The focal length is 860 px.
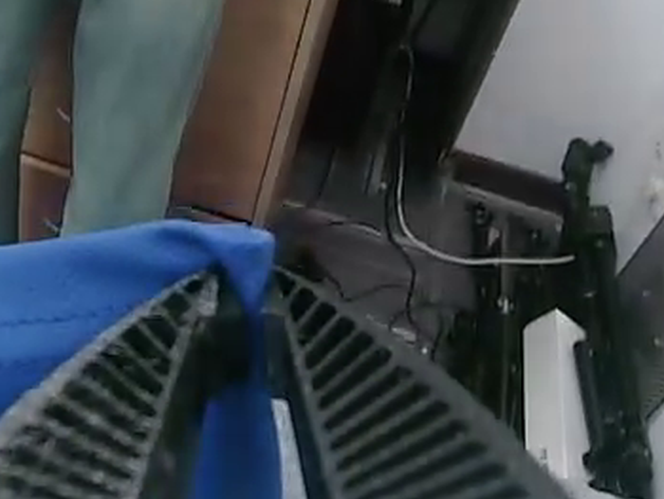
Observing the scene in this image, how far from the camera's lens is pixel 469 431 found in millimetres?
97

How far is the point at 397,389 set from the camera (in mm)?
103

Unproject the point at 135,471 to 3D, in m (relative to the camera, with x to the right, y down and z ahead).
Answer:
(-0.021, 0.023, 0.093)

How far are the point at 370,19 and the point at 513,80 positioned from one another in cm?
30.4

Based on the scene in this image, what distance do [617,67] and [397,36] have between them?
40.9 cm

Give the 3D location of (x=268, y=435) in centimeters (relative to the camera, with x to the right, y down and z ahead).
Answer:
(-1.0, 3.0, 14.5)

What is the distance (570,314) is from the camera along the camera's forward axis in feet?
4.672

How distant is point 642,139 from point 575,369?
41.8 centimetres

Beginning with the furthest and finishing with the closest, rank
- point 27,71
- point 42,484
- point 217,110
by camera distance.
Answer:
1. point 217,110
2. point 27,71
3. point 42,484

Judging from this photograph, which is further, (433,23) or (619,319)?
(433,23)

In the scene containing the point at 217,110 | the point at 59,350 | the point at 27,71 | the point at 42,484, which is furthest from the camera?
the point at 217,110

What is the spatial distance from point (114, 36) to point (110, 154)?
137 millimetres

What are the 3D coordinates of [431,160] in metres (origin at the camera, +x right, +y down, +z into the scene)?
(0.213, -0.191, 1.839)

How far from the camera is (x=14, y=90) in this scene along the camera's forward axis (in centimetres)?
93.7

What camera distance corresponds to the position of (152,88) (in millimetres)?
916

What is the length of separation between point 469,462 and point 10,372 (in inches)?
3.36

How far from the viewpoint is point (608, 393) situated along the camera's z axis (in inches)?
48.06

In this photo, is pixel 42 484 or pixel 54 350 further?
pixel 54 350

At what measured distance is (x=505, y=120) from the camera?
1.722m

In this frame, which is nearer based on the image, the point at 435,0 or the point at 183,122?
the point at 183,122

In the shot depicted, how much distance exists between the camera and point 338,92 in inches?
68.24

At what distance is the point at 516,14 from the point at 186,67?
86.9 centimetres

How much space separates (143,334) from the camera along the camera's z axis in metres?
0.115
